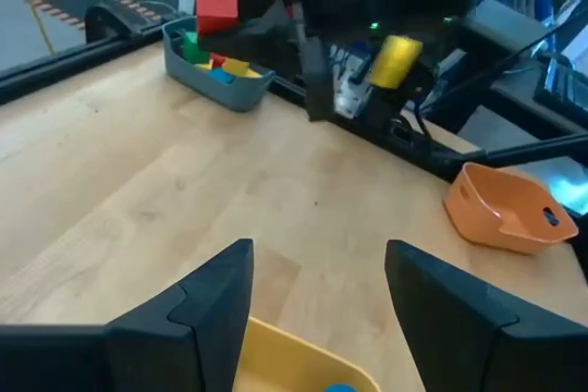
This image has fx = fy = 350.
<question>Cutting a strip off one side of this photo to lose the red block located at (220,20) but keep the yellow block located at (401,49), which side should I cut, left or right?
A: left B: right</question>
<answer>A</answer>
<question>Is the sign of range_to(the red block located at (220,20)) minus range_to(the yellow block located at (401,49)) positive or negative?
A: negative B: positive</question>
<answer>A</answer>
<question>If x were measured leftward from the right edge, which of the yellow block located at (401,49) and the image centre would have the higher x, the object or the centre?
A: the centre B: the object</question>
<answer>A</answer>
